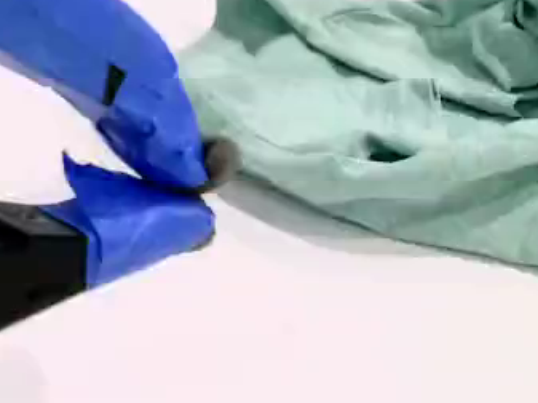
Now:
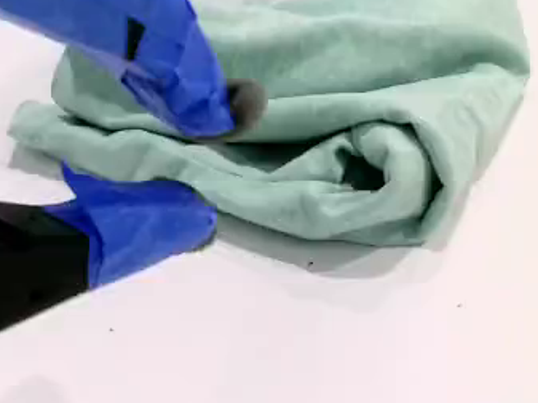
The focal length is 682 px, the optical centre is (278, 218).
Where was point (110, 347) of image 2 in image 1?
out of view
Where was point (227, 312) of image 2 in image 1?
out of view
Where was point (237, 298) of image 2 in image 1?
out of view
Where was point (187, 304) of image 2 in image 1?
out of view
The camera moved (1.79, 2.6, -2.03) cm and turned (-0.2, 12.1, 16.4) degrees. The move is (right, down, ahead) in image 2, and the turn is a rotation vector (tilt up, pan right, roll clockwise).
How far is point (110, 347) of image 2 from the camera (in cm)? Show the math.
Match in image 1: out of view, so can't triangulate
Depth: about 16.3 cm
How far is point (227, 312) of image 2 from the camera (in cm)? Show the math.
Match in image 1: out of view, so can't triangulate
Depth: about 16.9 cm
